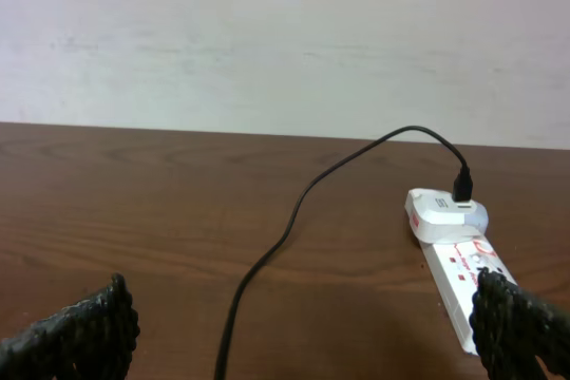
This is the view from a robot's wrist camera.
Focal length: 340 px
Operator: How far does the white adapter at column 447, row 223 sit from the gripper fingertips? Tell me briefly.
Robot: That's about 10.4 in.
